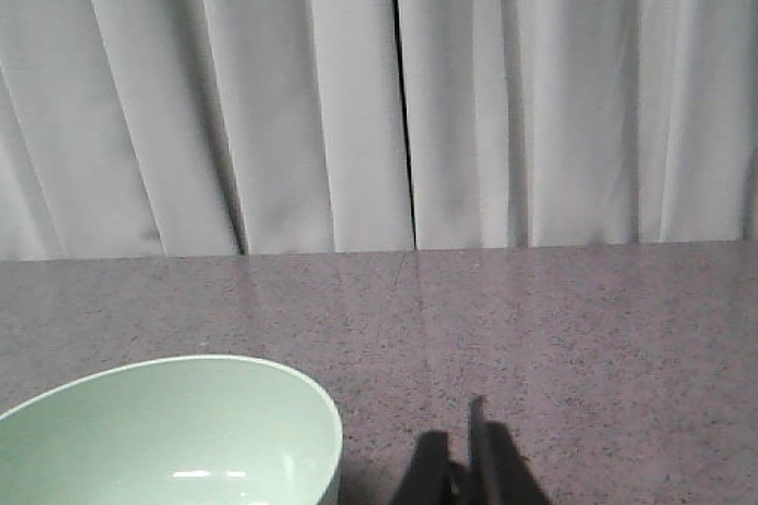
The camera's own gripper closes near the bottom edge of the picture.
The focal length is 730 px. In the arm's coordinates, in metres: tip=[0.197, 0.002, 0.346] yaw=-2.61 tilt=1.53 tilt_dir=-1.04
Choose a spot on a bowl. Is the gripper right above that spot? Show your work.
Bowl: at (159, 493)
Where the gripper would land: below the image
Offset right in the image ≈ -0.195 m
Offset up in the image ≈ 0.257 m
Image right, in the arm's axes = (cos(yaw), sin(yaw)) = (cos(-2.61), sin(-2.61)) = (-0.862, -0.507)
Image up, in the arm's axes = (-sin(yaw), cos(yaw)) = (0.507, -0.862)
Move = offset right × image right + offset up × image up = -0.195 × (-0.862, -0.507) + 0.257 × (0.507, -0.862) = (0.298, -0.123) m
Target = tip + move = (0.197, 0.002) + (0.298, -0.123) = (0.495, -0.121) m
Distance to move = √(0.298² + (-0.123)²) = 0.322 m
Lined up (within 0.02 m)? 0.322 ≥ 0.02, so no
